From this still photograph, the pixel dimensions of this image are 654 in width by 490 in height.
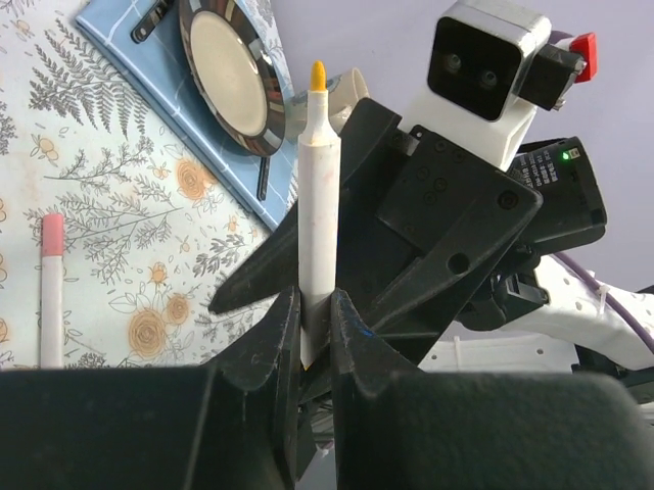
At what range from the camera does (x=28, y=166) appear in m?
0.273

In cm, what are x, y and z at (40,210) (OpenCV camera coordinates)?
(-19.3, -2.6, 27.5)

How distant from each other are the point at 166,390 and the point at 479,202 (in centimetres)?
16.0

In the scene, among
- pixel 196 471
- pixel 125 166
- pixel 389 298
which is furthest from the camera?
pixel 125 166

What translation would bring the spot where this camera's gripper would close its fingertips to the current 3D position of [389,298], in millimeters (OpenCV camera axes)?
(29, 1, 7)

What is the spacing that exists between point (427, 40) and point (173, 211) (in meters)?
0.560

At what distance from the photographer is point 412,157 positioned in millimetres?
191

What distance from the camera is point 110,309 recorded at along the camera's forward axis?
0.309 metres

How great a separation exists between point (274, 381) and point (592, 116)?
75.5 centimetres

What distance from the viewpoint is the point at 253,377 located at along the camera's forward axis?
69 mm

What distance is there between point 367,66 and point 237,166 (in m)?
0.383

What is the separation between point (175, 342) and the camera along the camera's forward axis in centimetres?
36.2

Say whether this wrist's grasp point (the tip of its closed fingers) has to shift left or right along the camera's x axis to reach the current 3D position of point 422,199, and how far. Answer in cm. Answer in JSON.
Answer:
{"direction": "right", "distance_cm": 5.1}

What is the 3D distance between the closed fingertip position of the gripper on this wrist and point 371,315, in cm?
2.3

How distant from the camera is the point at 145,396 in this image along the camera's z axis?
0.106 ft

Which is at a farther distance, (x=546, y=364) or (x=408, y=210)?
(x=546, y=364)

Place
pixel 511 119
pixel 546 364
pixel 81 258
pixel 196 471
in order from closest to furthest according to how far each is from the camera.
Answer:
pixel 196 471, pixel 511 119, pixel 81 258, pixel 546 364

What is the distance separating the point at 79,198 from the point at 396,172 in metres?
0.246

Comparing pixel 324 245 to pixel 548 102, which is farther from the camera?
pixel 548 102

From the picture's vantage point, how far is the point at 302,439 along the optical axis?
20.84 inches

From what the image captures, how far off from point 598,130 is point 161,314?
2.281ft

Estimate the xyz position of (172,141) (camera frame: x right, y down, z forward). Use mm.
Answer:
(-152, -111, 414)

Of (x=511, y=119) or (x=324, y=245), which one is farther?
(x=511, y=119)

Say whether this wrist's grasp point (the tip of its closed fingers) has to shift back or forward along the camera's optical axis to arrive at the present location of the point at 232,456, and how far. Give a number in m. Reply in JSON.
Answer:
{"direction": "back", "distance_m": 0.100}

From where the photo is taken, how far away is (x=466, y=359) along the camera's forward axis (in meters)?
0.490

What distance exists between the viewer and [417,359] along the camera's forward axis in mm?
194

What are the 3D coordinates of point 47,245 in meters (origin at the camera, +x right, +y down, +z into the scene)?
(-0.185, -0.002, 0.270)
